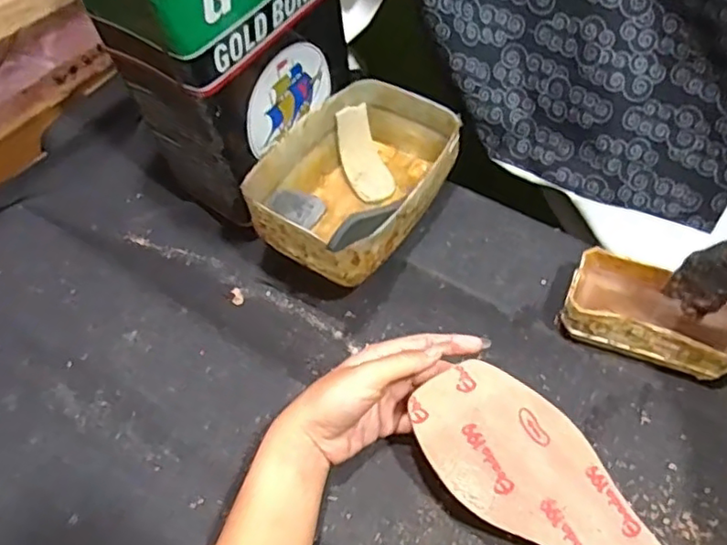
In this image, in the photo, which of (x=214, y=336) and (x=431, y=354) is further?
(x=214, y=336)

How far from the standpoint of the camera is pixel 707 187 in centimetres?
56.3

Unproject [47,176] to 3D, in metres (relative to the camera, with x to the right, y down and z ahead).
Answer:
(-0.304, -0.091, 0.623)

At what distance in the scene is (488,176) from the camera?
87.1 cm

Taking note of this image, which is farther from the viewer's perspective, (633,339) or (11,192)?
(11,192)

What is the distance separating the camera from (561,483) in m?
0.379

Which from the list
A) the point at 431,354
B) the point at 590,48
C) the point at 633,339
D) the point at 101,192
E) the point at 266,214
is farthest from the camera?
the point at 101,192

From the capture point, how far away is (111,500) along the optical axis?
0.436 meters

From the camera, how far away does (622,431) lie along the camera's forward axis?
45.3 cm

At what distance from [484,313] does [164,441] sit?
0.871 feet

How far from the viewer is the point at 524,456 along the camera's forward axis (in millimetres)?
384

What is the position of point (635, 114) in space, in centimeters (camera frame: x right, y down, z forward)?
(24.8, -14.3, 55.7)

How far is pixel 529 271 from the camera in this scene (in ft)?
1.695

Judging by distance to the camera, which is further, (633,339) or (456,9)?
(456,9)

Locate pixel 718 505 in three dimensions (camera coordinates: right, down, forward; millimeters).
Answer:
(252, 165, 421)

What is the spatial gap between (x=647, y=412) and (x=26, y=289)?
1.685 feet

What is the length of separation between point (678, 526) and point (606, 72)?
38.2 centimetres

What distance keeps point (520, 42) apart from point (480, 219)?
18.4 cm

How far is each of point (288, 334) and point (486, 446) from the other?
0.214 meters

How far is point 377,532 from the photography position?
16.03 inches

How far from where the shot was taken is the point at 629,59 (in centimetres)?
54.2

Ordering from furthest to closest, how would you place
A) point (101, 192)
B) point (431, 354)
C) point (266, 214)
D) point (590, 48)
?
point (101, 192) → point (590, 48) → point (266, 214) → point (431, 354)

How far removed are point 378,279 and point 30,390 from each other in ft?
0.937
